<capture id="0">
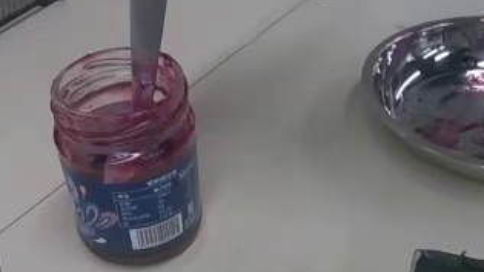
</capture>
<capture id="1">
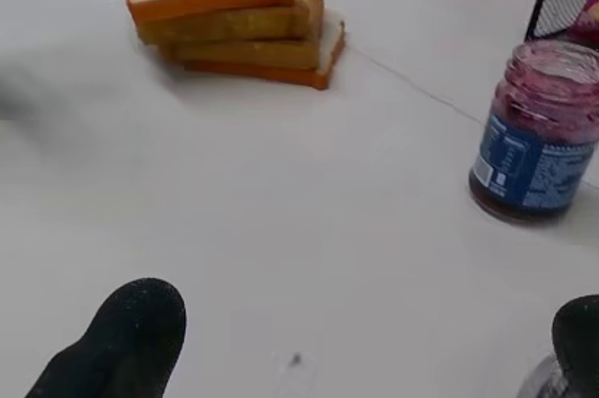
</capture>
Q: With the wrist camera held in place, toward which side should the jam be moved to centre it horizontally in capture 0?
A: right
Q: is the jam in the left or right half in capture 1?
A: right
